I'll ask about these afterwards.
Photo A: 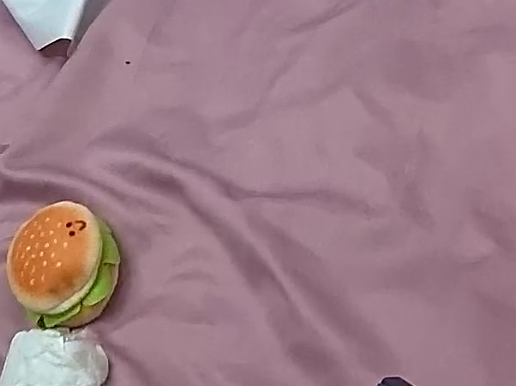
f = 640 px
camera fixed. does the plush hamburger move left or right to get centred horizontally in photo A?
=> right
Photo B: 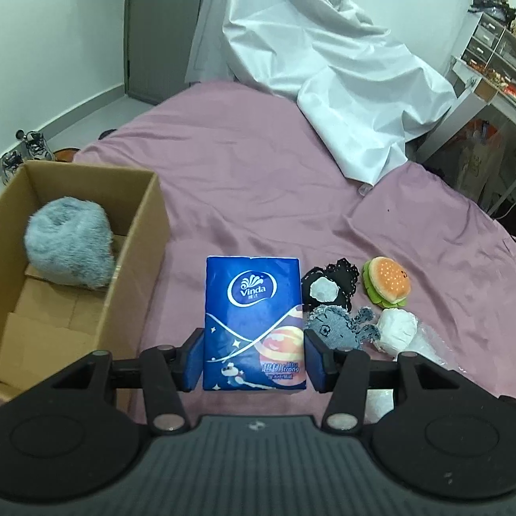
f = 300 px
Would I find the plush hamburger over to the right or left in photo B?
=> right
